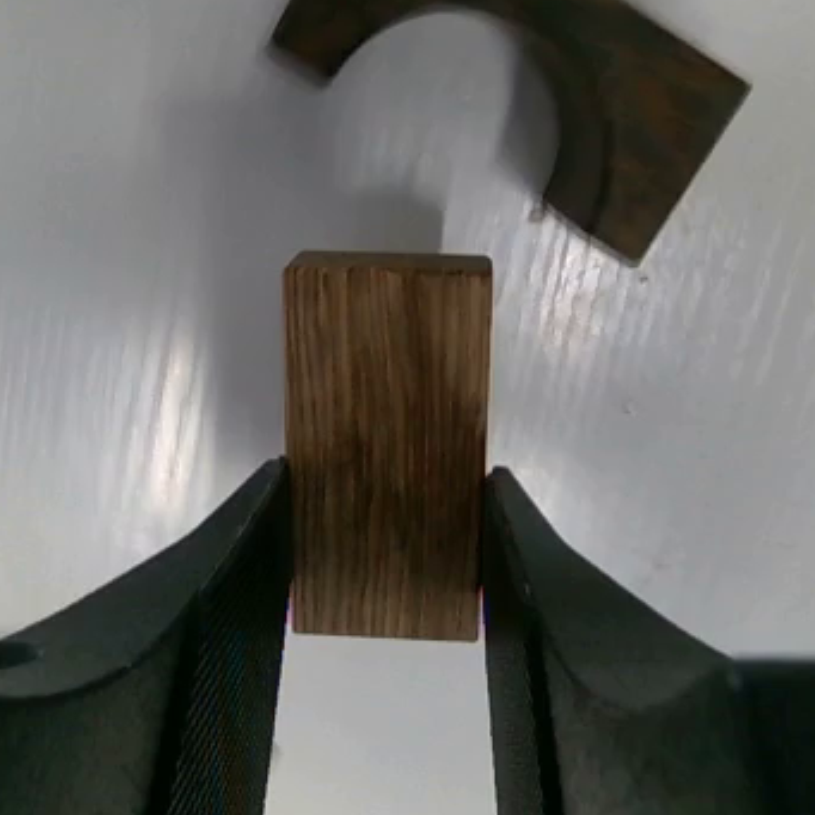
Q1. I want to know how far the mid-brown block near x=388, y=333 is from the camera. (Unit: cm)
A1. 13.3 centimetres.

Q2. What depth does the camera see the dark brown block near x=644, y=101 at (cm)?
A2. 12.6 centimetres.

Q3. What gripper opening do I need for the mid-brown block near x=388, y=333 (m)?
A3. 0.029 metres.

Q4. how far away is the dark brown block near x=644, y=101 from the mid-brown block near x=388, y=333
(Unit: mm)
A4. 47 millimetres.

